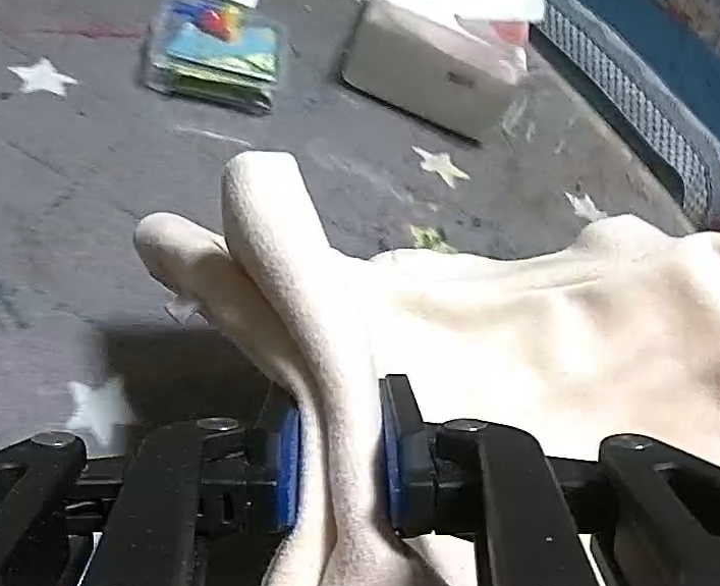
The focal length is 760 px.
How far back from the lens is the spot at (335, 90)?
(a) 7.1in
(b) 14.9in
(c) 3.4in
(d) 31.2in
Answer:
b
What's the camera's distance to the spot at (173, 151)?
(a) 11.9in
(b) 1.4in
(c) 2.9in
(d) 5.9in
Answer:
a
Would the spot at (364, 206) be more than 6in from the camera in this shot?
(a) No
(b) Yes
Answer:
b
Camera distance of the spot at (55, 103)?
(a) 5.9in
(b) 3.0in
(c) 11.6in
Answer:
c
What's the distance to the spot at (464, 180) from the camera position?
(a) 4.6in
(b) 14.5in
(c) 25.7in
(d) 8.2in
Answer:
b
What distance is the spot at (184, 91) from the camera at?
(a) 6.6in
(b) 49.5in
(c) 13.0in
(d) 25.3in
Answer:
c
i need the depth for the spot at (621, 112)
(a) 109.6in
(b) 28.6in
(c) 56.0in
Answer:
c
